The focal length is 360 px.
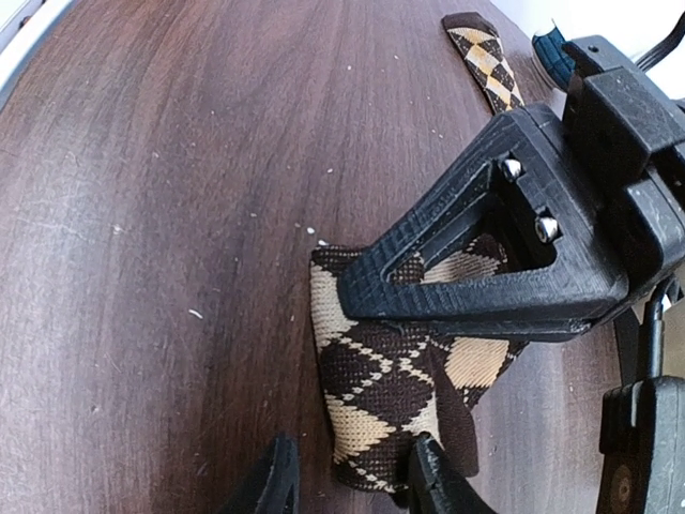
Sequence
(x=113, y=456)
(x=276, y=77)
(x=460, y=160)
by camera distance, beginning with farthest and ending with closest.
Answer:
1. (x=276, y=77)
2. (x=460, y=160)
3. (x=113, y=456)

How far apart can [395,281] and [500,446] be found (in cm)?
11.1

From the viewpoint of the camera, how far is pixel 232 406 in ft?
0.307

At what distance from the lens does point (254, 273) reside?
11.1 cm

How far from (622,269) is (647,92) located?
0.047m

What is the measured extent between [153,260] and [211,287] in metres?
0.019

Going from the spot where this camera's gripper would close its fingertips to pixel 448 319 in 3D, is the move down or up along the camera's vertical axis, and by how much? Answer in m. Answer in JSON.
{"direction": "up", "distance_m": 0.036}

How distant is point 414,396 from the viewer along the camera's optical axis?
100mm

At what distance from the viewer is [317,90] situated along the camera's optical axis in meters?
0.152

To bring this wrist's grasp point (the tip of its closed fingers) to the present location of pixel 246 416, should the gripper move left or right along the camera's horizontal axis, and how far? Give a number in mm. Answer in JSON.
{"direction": "left", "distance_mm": 31}

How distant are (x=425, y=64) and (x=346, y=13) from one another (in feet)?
0.209

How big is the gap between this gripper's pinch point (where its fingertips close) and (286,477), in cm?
2.2

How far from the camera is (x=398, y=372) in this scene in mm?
102

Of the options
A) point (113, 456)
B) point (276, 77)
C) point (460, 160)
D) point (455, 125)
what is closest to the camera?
point (113, 456)

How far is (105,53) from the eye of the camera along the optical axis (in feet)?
0.327

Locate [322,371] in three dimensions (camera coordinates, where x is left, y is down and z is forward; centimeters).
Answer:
(0.8, 3.6, 10.7)

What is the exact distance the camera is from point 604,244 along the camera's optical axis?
0.073 meters

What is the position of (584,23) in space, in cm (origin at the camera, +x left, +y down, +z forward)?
(-43.9, -42.9, 47.6)

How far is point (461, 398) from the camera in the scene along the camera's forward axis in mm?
128

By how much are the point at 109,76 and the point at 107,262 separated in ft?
0.227

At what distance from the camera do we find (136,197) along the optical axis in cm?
9.6

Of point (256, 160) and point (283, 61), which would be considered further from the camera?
point (283, 61)

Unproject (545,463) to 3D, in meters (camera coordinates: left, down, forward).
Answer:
(-0.115, 0.121, 0.166)

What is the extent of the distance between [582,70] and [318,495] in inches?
5.92

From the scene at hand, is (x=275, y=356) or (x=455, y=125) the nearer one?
(x=275, y=356)

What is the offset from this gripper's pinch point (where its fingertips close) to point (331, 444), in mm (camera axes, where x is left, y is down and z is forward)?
(7, 6, 14)

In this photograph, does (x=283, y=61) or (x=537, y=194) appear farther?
(x=283, y=61)
